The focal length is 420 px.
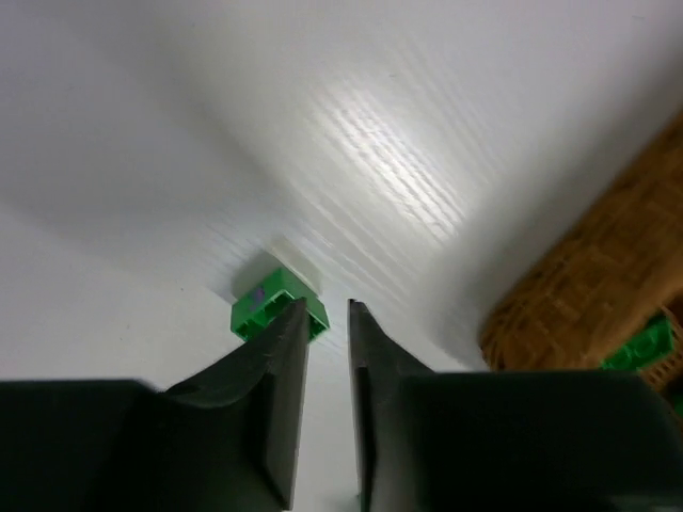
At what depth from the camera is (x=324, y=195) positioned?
0.185 m

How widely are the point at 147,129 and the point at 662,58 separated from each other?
0.222 metres

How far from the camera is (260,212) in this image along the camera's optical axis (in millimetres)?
183

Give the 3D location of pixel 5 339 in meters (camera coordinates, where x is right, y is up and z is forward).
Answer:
(-0.154, -0.038, 0.188)

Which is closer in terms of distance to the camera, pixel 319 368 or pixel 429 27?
pixel 429 27

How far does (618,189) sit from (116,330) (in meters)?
0.252

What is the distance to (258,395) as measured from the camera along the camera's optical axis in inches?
2.76

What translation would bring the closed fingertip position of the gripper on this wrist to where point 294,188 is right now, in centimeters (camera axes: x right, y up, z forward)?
(-1.5, 4.8, 3.1)

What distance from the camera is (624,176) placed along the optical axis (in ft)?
0.670

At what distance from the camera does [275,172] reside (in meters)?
0.176

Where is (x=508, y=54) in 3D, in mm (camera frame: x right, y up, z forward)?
(67, 83, 171)

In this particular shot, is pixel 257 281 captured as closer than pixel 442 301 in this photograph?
Yes

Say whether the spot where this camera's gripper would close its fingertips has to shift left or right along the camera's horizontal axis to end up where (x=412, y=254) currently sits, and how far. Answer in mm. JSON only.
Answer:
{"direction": "right", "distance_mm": 40}

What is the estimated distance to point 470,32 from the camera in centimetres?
16.4

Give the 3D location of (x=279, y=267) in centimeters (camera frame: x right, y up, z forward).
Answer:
(-3.1, -0.5, 19.7)

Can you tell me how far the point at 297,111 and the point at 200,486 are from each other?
14.4 centimetres

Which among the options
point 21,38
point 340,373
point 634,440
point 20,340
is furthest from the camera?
point 340,373

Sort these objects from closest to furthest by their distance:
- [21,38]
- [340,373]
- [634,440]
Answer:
[634,440], [21,38], [340,373]

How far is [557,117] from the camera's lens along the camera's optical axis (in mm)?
189

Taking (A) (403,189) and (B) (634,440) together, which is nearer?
(B) (634,440)

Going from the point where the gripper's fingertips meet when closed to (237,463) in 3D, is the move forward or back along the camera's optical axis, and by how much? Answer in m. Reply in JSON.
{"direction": "back", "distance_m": 0.092}

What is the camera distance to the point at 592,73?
0.597 feet

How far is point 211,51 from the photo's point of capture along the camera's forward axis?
0.150m

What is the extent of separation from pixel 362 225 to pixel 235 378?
125 millimetres

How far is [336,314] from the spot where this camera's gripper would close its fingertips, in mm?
69

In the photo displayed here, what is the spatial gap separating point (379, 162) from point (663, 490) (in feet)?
0.539
